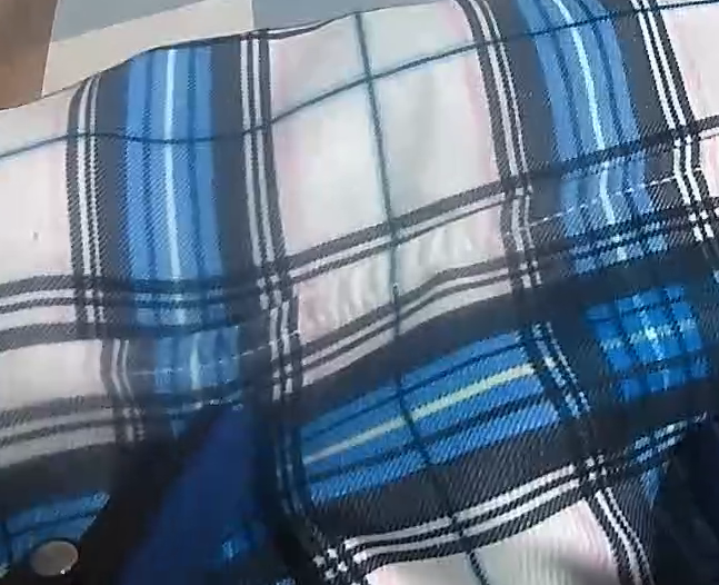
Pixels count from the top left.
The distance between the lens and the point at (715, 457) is 92 millimetres.
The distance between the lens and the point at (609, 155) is 123 millimetres.
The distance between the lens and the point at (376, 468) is 107 millimetres.
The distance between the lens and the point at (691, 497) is 100 millimetres.
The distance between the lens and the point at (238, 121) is 137 millimetres.
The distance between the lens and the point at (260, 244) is 128 millimetres.
